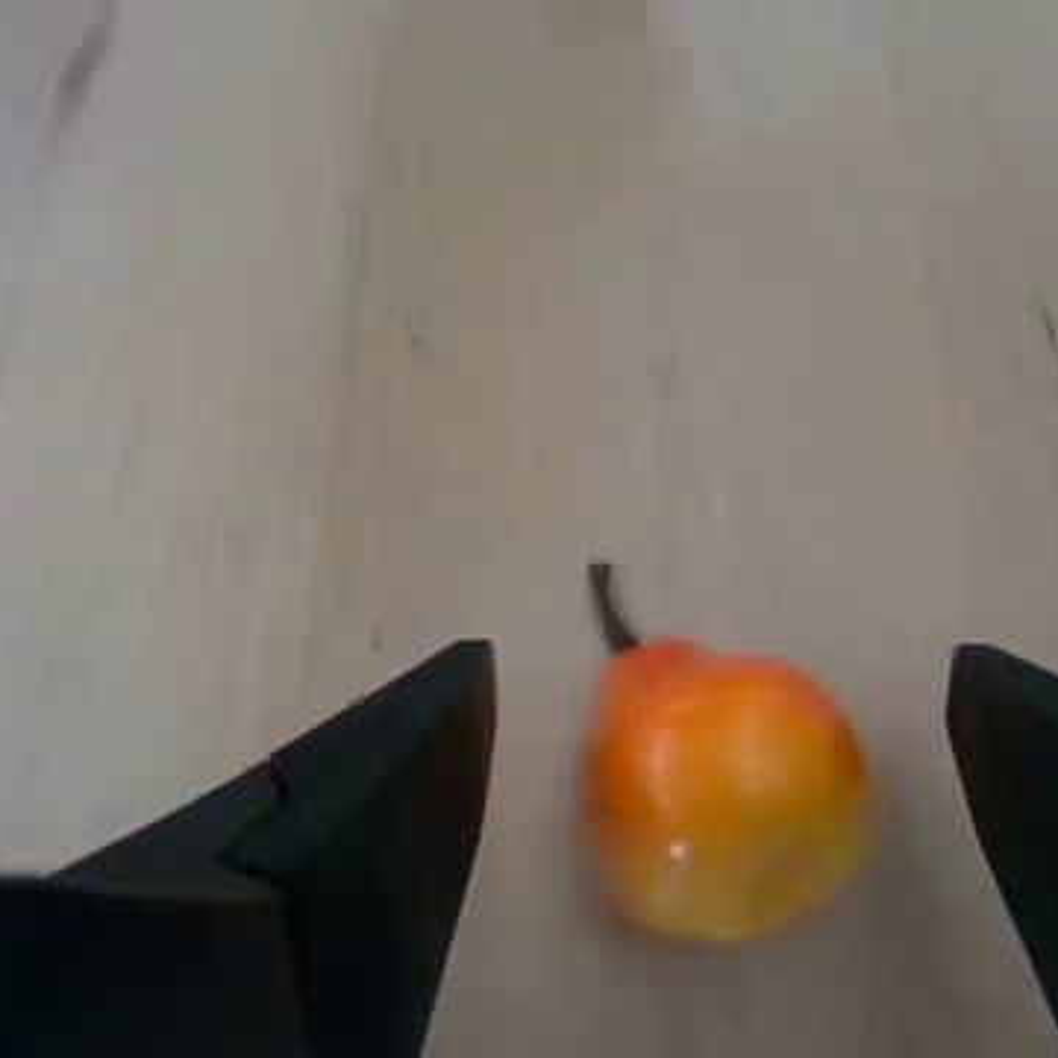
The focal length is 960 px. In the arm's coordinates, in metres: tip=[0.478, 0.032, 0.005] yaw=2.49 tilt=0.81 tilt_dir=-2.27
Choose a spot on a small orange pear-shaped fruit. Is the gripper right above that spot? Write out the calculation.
Small orange pear-shaped fruit: pixel (724, 786)
Going straight down, the gripper lands at: (734, 687)
Offset right in the picture ≈ -0.003 m
Offset up in the picture ≈ -0.012 m
Picture right, in the arm's axes = (cos(yaw), sin(yaw)) = (cos(2.49), sin(2.49)) = (-0.795, 0.606)
Picture up, in the arm's axes = (-sin(yaw), cos(yaw)) = (-0.606, -0.795)
Move = offset right × picture right + offset up × picture up = -0.003 × (-0.795, 0.606) + (-0.012) × (-0.606, -0.795) = (0.010, 0.008) m
Target = tip + move = (0.478, 0.032) + (0.010, 0.008) = (0.488, 0.040) m
Length of the move = √(0.010² + 0.008²) = 0.013 m
Lined up (within 0.02 m)? 0.013 < 0.02, so yes
